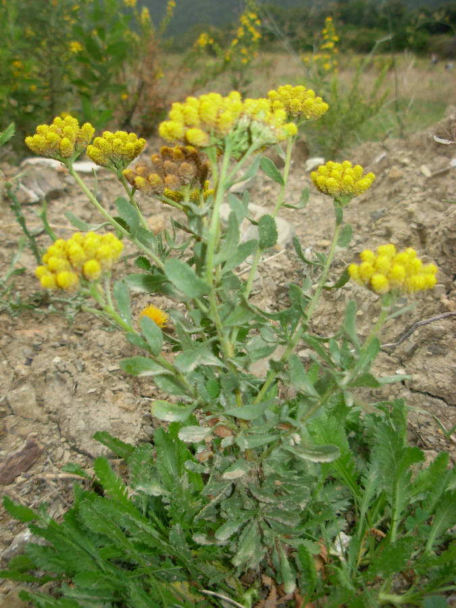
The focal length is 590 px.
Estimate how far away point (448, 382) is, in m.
0.356
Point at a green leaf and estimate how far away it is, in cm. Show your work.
Pixel: (315, 452)
Endpoints: (284, 448), (340, 454)
Span in pixels = sqrt((340 - 284)^2 + (454 - 448)^2) = 56 px
Real span ≈ 2.4 cm
Distance = focal length * real span / span in pixels = 590 * 2.4 / 56 = 25.3 cm
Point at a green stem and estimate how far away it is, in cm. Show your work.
Pixel: (305, 317)
Endpoints: (257, 402), (341, 221)
Span in pixels = sqrt((341 - 257)^2 + (402 - 221)^2) = 200 px
Real span ≈ 9.4 cm
Distance = focal length * real span / span in pixels = 590 * 9.4 / 200 = 27.7 cm
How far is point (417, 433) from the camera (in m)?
0.347
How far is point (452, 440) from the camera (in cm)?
33.7
